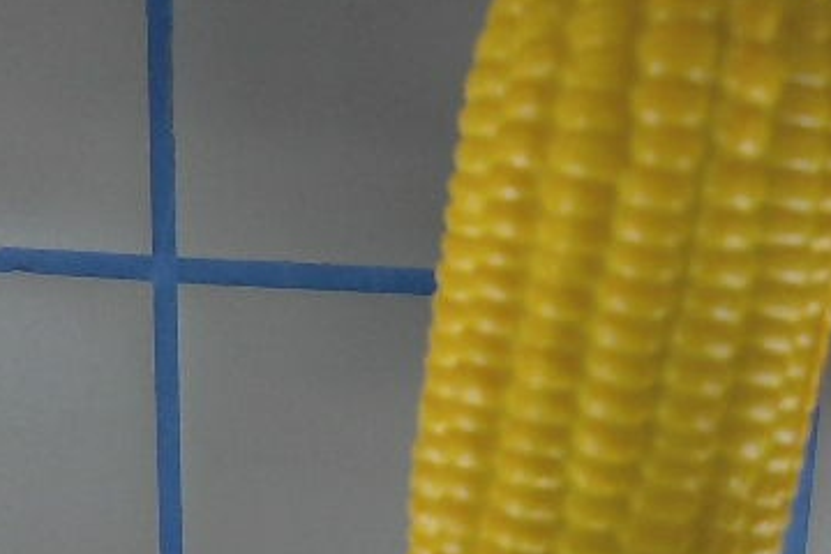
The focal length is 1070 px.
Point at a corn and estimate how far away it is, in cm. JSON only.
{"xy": [661, 176], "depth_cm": 11.8}
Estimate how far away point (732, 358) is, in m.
0.123
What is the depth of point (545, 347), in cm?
12.4
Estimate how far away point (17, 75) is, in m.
0.401
